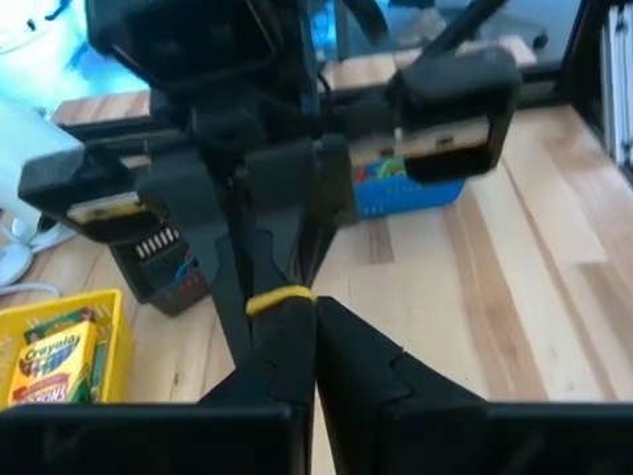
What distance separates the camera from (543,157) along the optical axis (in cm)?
47.6

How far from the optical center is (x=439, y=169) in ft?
0.57

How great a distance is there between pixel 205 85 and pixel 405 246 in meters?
0.30

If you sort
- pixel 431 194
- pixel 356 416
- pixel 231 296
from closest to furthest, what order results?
pixel 356 416, pixel 231 296, pixel 431 194

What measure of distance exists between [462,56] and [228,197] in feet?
0.29

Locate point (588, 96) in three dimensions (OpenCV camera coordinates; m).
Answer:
(0.307, -0.159, 0.510)

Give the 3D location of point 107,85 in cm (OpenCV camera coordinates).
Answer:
(-132.2, -96.4, 258.7)

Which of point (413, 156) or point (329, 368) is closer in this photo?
point (329, 368)

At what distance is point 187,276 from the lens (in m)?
0.36

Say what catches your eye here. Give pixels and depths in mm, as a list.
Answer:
- crayon box [60,355]: 318 mm

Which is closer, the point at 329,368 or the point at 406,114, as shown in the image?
the point at 329,368

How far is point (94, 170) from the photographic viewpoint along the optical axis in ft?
0.52

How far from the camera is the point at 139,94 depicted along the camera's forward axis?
2.262 feet

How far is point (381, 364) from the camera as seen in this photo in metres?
0.07

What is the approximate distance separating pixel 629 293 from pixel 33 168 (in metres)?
0.42

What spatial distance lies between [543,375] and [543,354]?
17mm

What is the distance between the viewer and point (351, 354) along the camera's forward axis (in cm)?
7.5

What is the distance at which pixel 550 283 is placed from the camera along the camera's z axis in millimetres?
372
